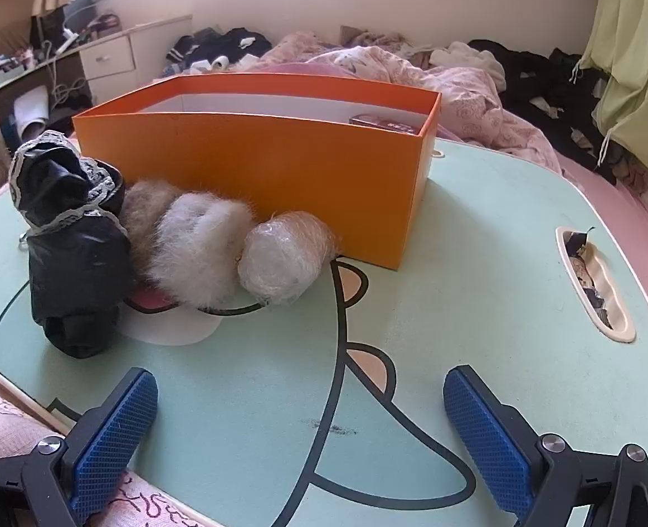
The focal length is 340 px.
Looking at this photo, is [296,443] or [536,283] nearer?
[296,443]

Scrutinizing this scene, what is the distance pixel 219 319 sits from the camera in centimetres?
15.1

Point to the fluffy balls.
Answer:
(200,251)

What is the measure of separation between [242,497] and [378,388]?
68 mm

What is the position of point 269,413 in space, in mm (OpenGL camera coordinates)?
(-20, -57, -120)

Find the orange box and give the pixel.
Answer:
(278, 162)

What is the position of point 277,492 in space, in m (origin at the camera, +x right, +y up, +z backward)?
(-0.015, -0.078, -0.096)

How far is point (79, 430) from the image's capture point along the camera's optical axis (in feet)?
0.219

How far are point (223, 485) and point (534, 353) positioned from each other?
0.153 metres

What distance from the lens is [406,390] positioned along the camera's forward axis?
0.130 m

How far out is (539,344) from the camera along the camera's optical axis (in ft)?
0.484

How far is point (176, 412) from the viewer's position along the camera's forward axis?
116 millimetres

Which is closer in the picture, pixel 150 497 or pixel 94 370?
pixel 150 497

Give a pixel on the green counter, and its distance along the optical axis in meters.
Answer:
(495, 340), 0.150 meters

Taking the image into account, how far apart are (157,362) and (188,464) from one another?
0.049 meters

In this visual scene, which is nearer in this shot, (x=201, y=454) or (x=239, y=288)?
(x=201, y=454)

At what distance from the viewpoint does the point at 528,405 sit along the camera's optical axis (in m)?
0.123

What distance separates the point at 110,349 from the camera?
0.133 metres

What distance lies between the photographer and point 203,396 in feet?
0.400

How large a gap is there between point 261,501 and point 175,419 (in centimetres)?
4.7
